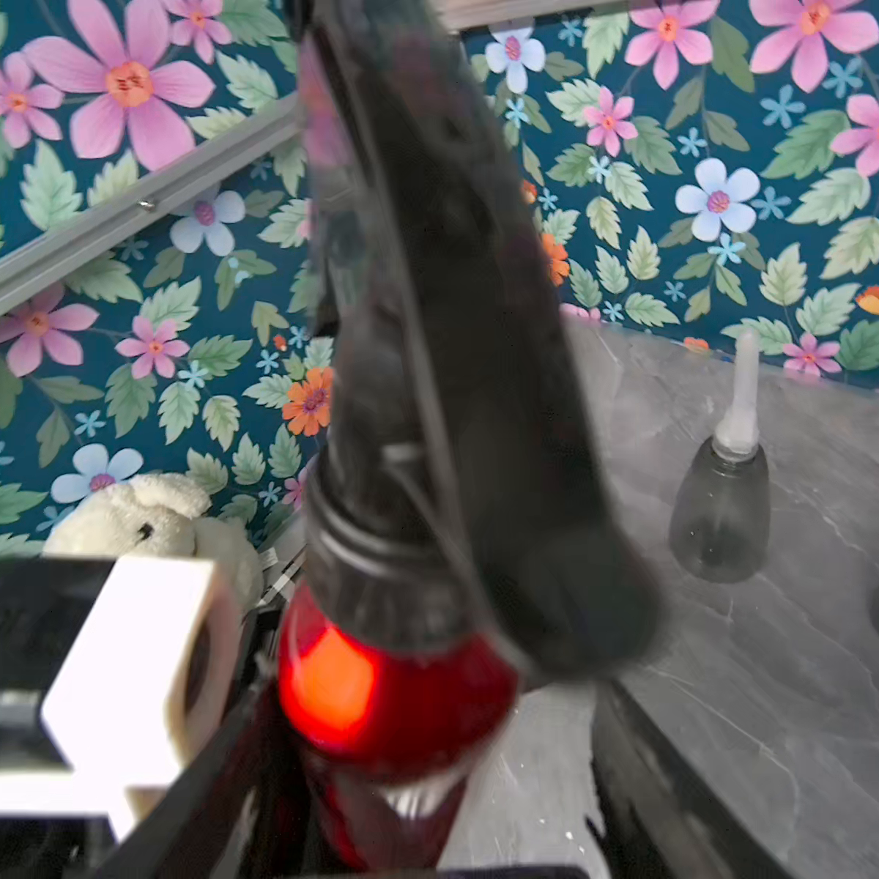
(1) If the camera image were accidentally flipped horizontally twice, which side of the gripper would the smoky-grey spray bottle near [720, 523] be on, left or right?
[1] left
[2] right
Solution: 2
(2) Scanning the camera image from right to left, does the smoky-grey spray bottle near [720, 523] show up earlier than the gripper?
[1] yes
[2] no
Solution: 1
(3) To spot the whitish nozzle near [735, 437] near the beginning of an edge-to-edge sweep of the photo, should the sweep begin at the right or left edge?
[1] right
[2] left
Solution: 1
